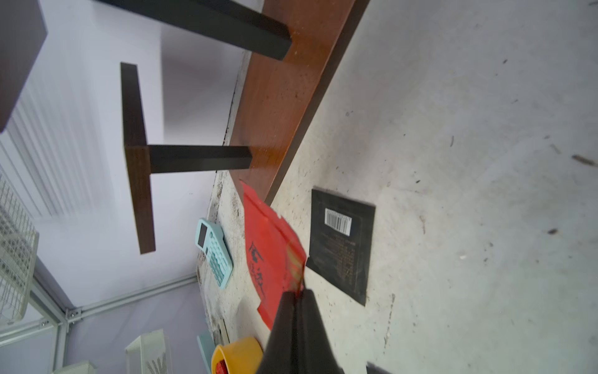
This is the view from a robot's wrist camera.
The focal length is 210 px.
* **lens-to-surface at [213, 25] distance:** 0.18 m
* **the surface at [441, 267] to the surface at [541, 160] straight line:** 0.08 m
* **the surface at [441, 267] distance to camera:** 0.14 m
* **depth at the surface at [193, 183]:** 0.51 m
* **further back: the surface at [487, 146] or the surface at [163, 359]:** The surface at [163, 359]
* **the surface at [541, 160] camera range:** 0.10 m
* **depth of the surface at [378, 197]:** 0.17 m
